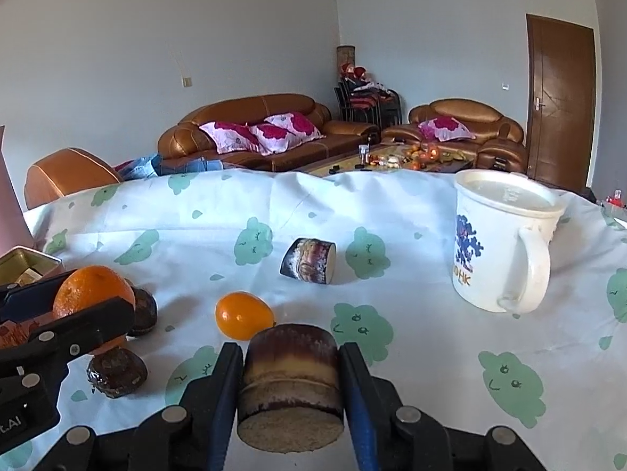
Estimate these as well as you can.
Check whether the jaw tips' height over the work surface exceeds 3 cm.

yes

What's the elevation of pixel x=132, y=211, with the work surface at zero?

Its height is 3.3 cm.

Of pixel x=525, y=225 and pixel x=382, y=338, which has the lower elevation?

It's pixel x=382, y=338.

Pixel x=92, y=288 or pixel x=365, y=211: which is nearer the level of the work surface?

It's pixel x=365, y=211.

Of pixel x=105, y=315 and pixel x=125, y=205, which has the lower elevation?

It's pixel x=125, y=205.

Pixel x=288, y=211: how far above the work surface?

Its height is 2.8 cm.

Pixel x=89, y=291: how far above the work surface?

Its height is 8.9 cm.

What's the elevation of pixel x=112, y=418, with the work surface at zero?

It's 0.0 cm up.

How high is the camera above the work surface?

The camera is at 16.2 cm.

